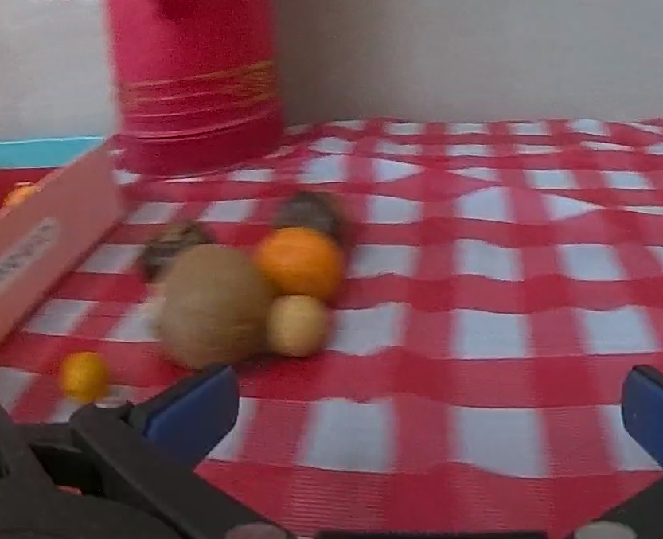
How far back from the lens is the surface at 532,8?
47.9 centimeters
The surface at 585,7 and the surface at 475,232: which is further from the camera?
the surface at 585,7
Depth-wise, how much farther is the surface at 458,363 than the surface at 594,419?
3.9 centimeters
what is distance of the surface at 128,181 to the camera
44.7 centimeters
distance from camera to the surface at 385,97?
54.4 centimeters
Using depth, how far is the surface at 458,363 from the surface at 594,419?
6.0 centimeters
